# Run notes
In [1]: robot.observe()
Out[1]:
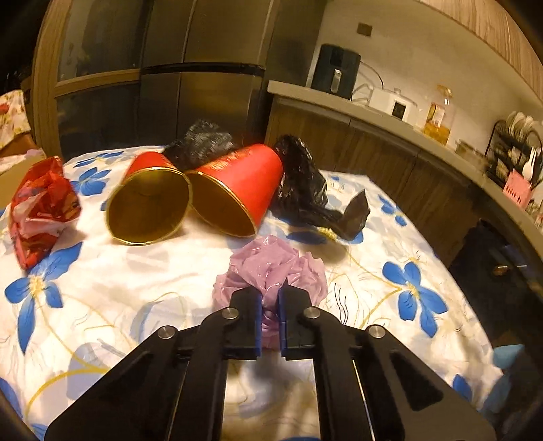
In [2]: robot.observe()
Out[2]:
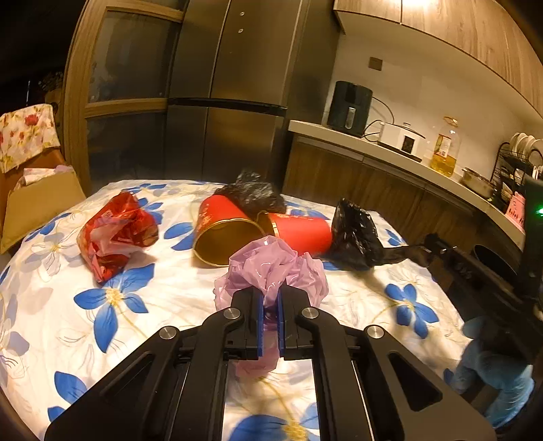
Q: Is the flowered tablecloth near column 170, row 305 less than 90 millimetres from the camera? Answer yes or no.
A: No
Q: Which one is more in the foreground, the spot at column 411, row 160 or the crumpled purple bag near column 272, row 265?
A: crumpled purple bag near column 272, row 265
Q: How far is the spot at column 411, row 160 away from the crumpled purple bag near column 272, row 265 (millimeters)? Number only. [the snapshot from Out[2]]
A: 828
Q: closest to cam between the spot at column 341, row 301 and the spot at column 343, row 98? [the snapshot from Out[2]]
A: spot at column 341, row 301
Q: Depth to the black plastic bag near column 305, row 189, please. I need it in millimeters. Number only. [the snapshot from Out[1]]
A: 226
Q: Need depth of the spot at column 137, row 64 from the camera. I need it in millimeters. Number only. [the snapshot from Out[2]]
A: 726
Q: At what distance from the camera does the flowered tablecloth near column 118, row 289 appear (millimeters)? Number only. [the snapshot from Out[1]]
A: 117
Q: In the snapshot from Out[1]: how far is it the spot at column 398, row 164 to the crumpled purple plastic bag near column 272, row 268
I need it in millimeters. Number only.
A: 794
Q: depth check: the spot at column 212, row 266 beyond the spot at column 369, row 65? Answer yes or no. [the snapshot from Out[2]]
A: No
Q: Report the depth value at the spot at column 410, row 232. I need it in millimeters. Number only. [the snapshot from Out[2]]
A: 785
